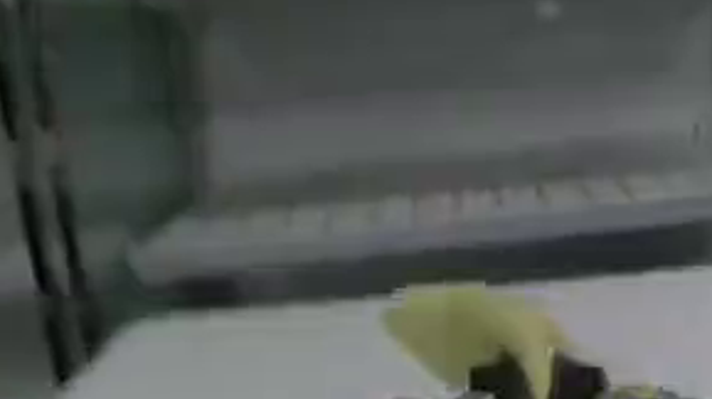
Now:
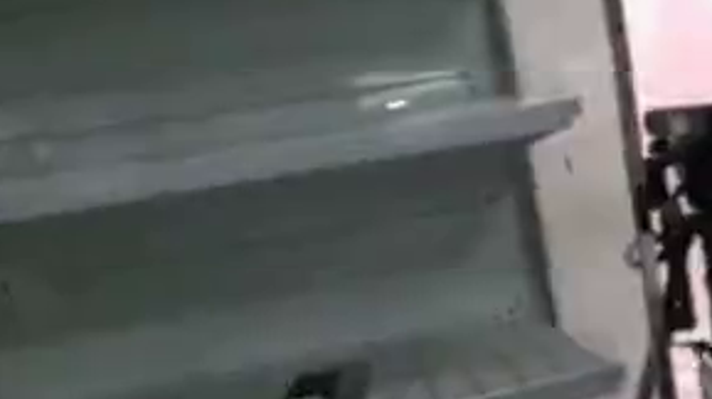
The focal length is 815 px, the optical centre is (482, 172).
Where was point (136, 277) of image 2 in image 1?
[339, 53]
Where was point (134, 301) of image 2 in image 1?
[335, 76]
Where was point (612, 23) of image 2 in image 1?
out of view
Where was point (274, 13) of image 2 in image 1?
out of view
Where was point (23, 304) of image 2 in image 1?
[238, 68]
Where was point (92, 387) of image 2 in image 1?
[295, 152]
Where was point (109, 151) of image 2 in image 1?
out of view
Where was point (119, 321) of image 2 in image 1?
[321, 93]
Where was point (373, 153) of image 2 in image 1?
out of view
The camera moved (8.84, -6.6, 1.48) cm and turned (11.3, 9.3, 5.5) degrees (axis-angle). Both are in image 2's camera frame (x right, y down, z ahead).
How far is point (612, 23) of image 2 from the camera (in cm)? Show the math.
Same point in image 1: out of view, so can't triangulate
Depth: about 98.1 cm
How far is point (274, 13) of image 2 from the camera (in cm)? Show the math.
Same point in image 1: out of view, so can't triangulate
Depth: about 134.4 cm
